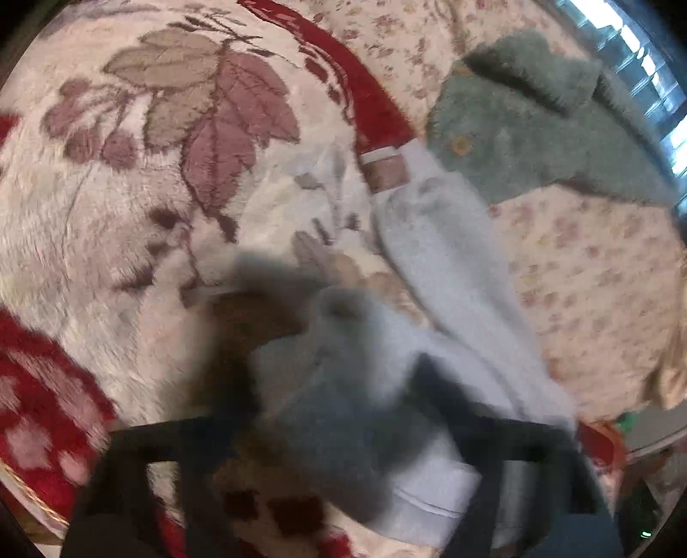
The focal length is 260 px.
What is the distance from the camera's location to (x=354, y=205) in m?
0.26

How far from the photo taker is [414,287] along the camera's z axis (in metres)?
0.24

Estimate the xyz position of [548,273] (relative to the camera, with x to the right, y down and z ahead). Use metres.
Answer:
(0.355, -0.027, 0.353)

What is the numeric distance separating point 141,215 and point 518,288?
1.560 feet

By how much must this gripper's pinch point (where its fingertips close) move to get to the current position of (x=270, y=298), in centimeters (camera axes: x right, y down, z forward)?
(-4.6, -2.8, 3.7)

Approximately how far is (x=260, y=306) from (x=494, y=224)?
351 mm

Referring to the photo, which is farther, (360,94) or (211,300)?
(360,94)

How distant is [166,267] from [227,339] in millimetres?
54

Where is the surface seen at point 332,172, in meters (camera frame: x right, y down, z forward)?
(-0.009, -0.110, 0.233)

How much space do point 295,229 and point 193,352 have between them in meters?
0.12

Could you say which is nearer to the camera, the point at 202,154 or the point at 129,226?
the point at 129,226

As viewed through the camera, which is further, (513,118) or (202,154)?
(513,118)

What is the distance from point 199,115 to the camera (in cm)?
11.1

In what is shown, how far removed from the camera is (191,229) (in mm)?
130

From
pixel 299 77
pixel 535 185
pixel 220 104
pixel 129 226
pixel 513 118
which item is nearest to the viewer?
pixel 129 226

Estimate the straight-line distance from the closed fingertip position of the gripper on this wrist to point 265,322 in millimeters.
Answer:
56

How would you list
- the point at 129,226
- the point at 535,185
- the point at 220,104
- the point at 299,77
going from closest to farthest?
the point at 129,226 < the point at 220,104 < the point at 299,77 < the point at 535,185

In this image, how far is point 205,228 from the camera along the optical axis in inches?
5.41

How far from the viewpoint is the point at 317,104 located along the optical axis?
0.20m

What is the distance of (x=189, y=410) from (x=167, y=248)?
8.6 centimetres

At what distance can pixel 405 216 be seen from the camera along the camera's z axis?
0.24m

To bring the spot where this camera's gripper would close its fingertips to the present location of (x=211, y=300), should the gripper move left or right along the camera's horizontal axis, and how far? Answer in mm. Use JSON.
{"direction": "left", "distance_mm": 76}

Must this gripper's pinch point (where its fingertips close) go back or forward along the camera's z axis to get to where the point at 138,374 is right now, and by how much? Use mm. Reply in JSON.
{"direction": "back", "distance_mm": 32}

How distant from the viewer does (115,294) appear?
3.73 inches

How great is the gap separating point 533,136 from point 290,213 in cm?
34.6

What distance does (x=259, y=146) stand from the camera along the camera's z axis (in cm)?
15.5

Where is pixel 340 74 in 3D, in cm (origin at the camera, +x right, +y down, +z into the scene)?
(-0.1, -24.2, 22.7)
